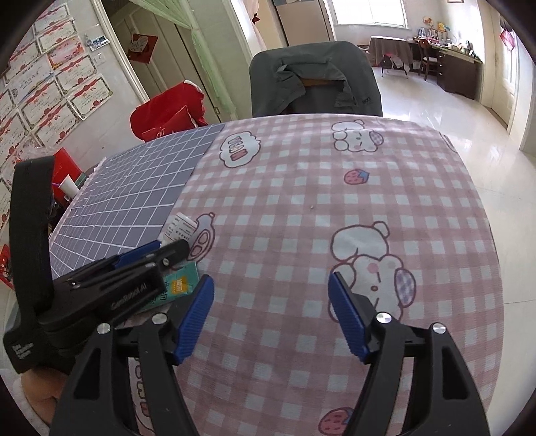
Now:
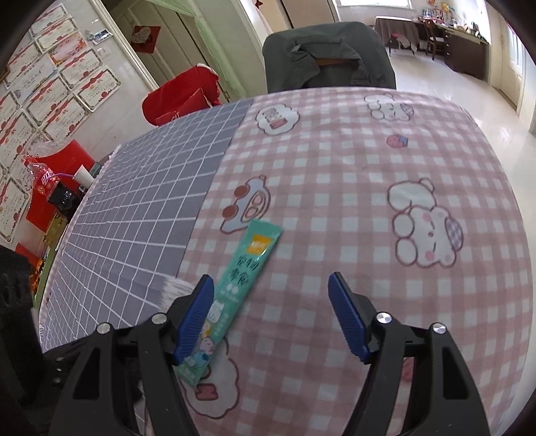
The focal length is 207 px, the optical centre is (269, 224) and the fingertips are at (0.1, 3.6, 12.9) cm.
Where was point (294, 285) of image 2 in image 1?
[223, 329]
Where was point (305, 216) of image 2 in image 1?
[242, 260]
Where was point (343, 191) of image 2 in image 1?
[284, 235]
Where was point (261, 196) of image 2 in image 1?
[207, 234]
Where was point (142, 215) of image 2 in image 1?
[111, 238]
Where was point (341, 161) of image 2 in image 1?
[290, 201]
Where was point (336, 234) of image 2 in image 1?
[269, 282]
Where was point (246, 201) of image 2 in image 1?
[193, 238]
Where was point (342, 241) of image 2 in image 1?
[273, 291]
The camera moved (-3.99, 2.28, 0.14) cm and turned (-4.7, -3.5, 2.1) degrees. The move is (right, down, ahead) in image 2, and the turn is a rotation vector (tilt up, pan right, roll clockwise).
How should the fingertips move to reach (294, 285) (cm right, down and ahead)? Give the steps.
In image 1: (223, 329)
Lens distortion: too large to triangulate
Estimated depth ≈ 13.9 cm
Right of the camera ≈ 1.8 cm
Down from the camera ≈ 4.2 cm
Offset = (right, down, depth) − fingertips = (1.8, 4.2, 13.9) − (0.1, 3.6, 12.9) = (1.7, 0.6, 1.0) cm
Would closing now pinch that exact spot? maybe
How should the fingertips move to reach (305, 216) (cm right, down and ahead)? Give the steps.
In image 1: (242, 260)
Lens distortion: small
Corrected for the turn = (242, 260) rotated by (4.7, 3.5, -2.1) degrees = (256, 243)
Shift in x = 256 − 305 = -49 px
Pixels from centre = 256 − 269 = -13 px
Depth = (focal length × move right − pixels from centre × move ahead) ÷ shift = (207 × (-3.99) − (-13) × 0.14) ÷ (-49) = (-825.93 − (-1.82)) ÷ (-49) = -824.11 ÷ (-49) = 16.8 cm
Right of the camera = (x − centre x) × depth ÷ focal length = (305 − 269) × 16.8 ÷ 207 = 2.9 cm
Down from the camera = (y − centre y) × depth ÷ focal length = (216 − 224) × 16.8 ÷ 207 = -0.6 cm
Offset = (right, down, depth) − fingertips = (2.9, -0.6, 16.8) − (0.1, 3.6, 12.9) = (2.8, -4.2, 3.9) cm
Would closing now pinch that exact spot? no
